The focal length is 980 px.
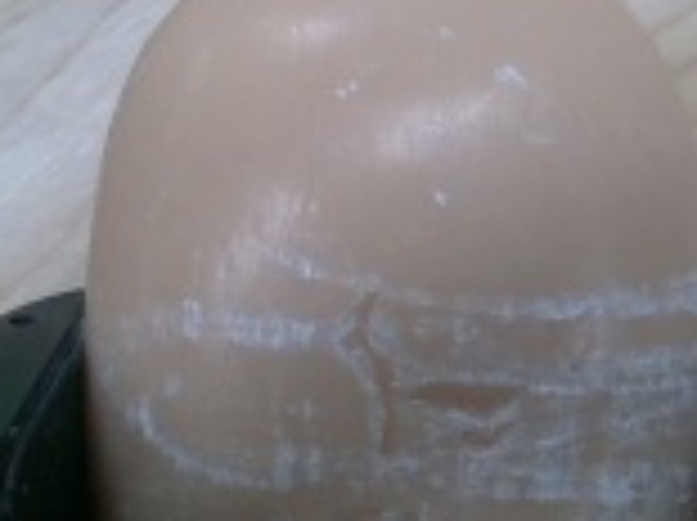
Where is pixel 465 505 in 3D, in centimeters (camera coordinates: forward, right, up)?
(6.9, 0.8, -1.8)

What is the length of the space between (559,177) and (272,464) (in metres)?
0.029

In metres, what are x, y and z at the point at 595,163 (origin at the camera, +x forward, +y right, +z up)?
(0.072, 0.018, 0.007)

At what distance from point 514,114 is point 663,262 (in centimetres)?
1.6

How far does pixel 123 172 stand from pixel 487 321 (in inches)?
1.20

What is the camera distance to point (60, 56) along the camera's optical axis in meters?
0.116

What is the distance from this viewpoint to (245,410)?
6.9cm

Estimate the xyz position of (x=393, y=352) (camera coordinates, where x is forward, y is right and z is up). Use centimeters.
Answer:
(6.8, 0.3, -0.6)

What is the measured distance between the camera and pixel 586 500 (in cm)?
7.0

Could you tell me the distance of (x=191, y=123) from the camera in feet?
0.240

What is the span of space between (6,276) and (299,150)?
0.202ft

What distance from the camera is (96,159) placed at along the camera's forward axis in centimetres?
11.7

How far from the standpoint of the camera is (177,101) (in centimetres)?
7.5

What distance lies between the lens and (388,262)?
0.223 feet

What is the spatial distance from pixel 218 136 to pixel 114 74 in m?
0.050

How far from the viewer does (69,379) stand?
78mm

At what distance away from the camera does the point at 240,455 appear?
0.069m
